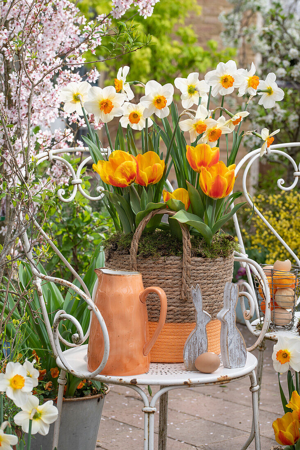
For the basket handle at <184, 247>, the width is 16 cm.
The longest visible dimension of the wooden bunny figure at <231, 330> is 20 cm.
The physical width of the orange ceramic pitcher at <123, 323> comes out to 16 cm.
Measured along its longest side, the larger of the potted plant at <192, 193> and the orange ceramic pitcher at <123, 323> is the potted plant.
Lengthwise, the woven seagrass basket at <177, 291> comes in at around 36 cm.
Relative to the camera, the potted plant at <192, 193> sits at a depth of 175 cm.
